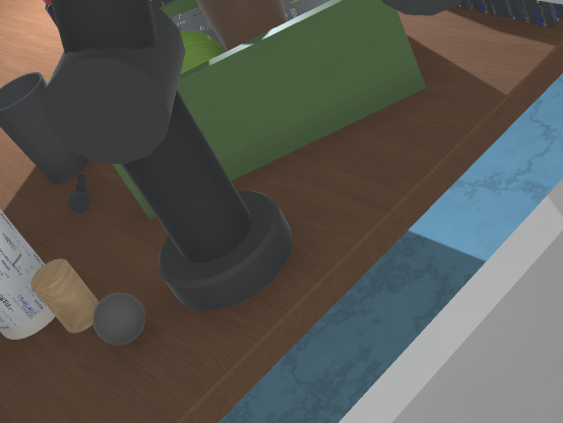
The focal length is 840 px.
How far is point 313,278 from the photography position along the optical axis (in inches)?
26.38

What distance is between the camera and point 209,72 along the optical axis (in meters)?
0.76

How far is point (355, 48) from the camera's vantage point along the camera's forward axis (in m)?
0.77

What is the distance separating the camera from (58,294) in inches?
28.26

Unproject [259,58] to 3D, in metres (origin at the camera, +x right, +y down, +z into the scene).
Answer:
(-0.020, -0.139, 0.760)

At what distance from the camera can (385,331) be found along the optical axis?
1.79 metres

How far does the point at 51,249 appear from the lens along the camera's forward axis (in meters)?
0.87

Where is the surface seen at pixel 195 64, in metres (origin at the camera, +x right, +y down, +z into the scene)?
(-0.082, -0.140, 0.799)

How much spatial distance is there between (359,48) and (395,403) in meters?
0.48

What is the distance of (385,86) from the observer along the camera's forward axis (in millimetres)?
799

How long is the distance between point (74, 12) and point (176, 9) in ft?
1.24

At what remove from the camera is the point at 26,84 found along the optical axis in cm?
95.9

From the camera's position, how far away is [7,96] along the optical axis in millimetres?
958

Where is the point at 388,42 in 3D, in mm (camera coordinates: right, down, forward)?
(99, -156, 773)

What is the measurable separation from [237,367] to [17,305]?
0.24 metres

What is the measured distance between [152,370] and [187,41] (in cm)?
31.9
